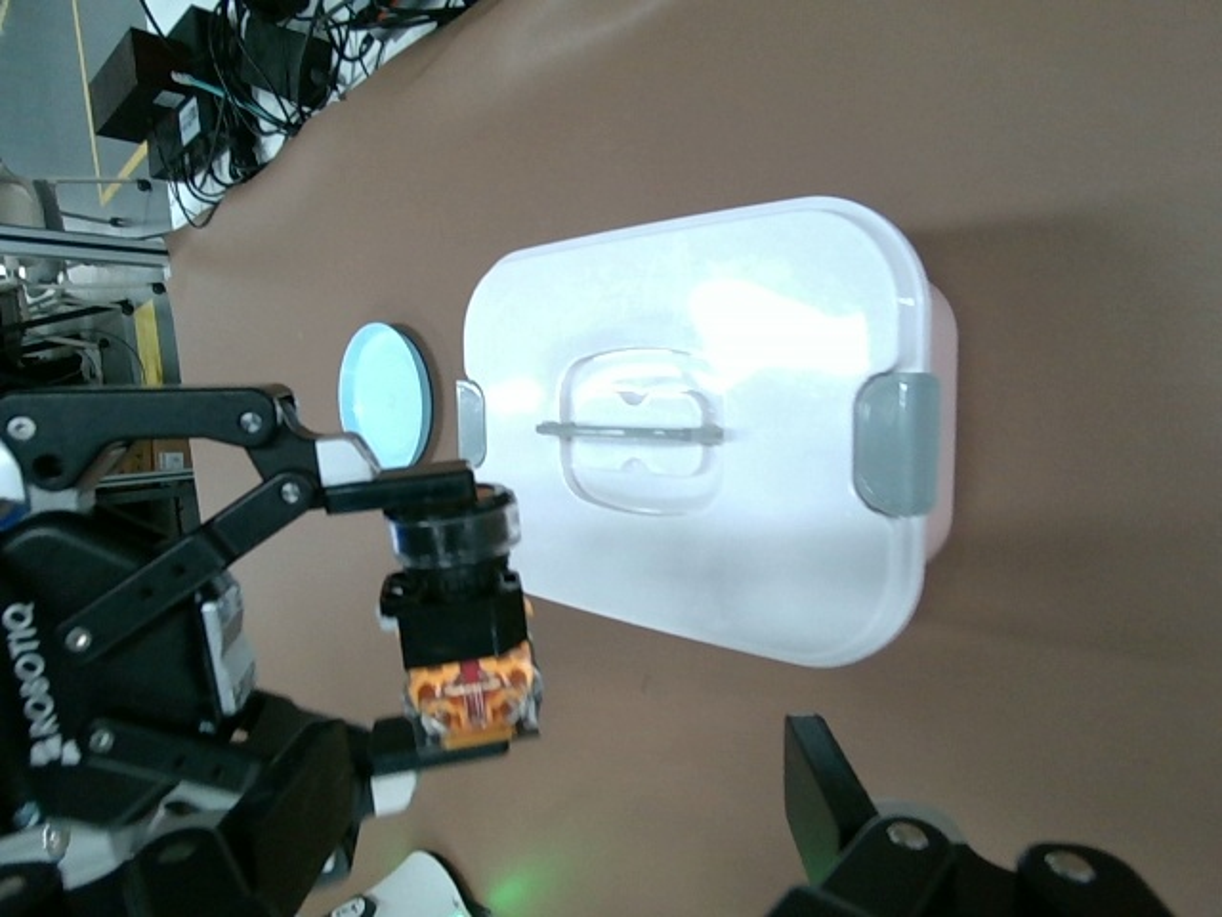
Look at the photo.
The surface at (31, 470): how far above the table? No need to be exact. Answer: It's 45 cm up.
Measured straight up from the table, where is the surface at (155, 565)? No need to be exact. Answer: It's 43 cm up.
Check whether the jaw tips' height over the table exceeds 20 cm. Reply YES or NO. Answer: YES
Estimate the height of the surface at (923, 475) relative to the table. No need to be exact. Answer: Its height is 15 cm.
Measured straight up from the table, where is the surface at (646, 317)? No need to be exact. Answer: It's 15 cm up.
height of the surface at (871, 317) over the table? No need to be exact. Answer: It's 16 cm up.
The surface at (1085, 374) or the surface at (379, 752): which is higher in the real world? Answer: It's the surface at (379, 752).
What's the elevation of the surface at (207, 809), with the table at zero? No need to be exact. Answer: Its height is 42 cm.
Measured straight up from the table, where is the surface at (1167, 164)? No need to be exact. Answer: Its height is 0 cm.
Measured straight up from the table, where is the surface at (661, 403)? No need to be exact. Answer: Its height is 15 cm.
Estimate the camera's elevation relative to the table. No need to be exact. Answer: The camera is at 49 cm.
